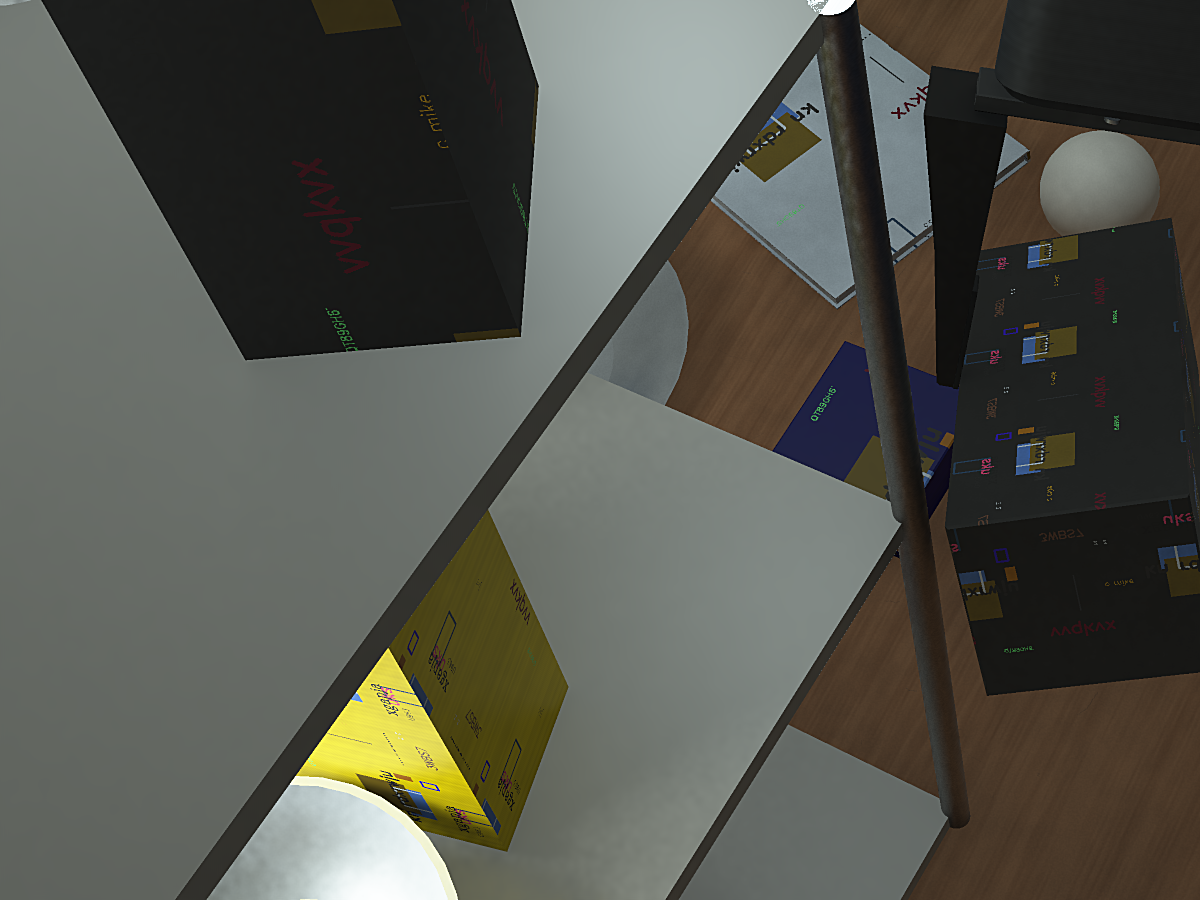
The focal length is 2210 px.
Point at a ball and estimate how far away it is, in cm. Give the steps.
Pixel: (1098, 184)
Edge pixels: (1040, 190), (1156, 170)
Size in pixels = √((1156 − 1040)² + (190 − 170)²) = 118 px
Real size ≈ 5.5 cm
Depth = focal length × real size ÷ size in pixels = 2210 × 5.5 ÷ 118 = 103.0 cm
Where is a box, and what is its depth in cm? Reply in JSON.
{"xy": [1079, 463], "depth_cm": 70.1}
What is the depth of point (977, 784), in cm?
94.3
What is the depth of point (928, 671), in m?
0.816
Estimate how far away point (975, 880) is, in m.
0.920
